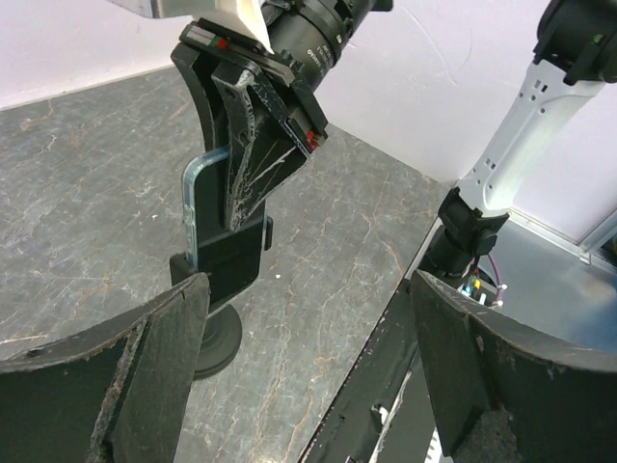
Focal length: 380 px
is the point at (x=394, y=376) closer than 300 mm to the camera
No

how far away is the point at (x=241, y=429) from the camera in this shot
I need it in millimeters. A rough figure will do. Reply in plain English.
383 mm, roughly.

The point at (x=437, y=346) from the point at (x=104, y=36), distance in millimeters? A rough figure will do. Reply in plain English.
About 889 mm, straight-line.

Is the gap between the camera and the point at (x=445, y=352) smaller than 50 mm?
No

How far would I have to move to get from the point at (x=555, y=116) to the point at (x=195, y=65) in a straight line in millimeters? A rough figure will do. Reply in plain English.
Estimated: 388 mm.

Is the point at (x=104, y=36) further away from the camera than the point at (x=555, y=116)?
Yes

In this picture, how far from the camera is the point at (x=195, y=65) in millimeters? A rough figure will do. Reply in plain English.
214 mm or so.

